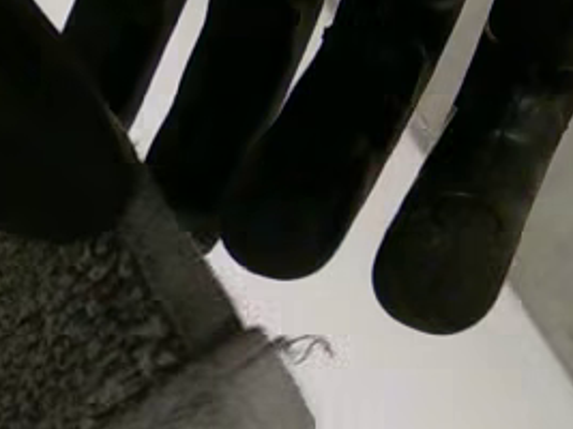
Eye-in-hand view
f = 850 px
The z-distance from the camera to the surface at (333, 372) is 42.9 centimetres.
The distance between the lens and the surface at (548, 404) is 60.6 centimetres.
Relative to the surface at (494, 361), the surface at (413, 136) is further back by 10.0 centimetres.
